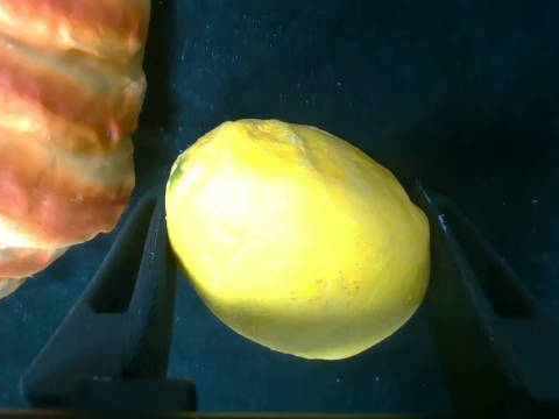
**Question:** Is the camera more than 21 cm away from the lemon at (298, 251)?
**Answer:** No

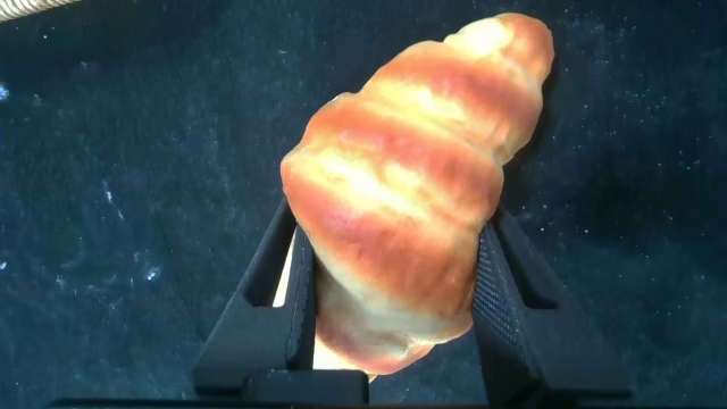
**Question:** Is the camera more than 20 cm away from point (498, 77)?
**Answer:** No

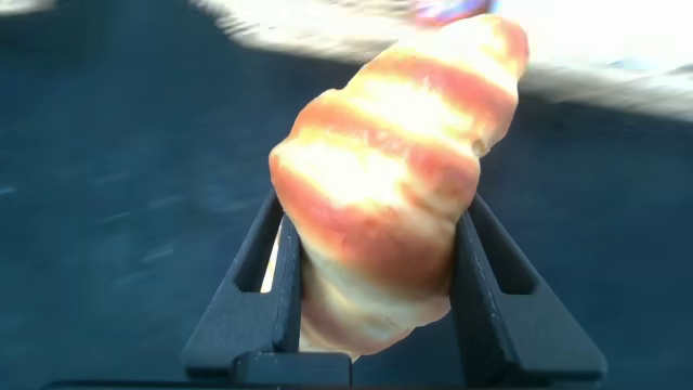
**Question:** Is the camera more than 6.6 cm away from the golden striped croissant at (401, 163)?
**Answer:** Yes

